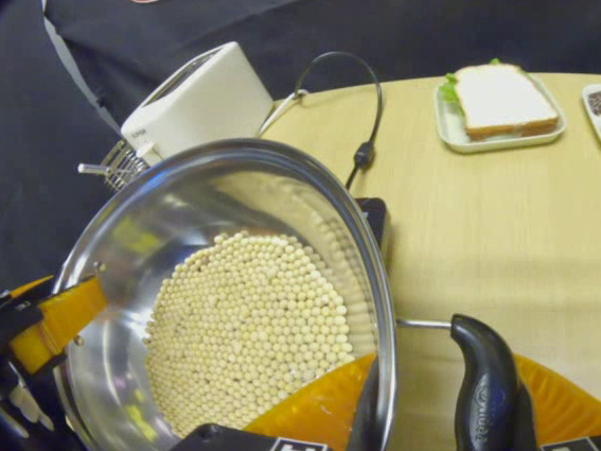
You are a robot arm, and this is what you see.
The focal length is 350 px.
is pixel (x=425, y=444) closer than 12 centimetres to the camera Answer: No
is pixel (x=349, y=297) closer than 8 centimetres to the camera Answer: No
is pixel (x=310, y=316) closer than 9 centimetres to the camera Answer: No
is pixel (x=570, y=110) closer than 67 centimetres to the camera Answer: Yes
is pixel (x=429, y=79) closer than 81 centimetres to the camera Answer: Yes
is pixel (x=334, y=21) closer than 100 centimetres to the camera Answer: Yes
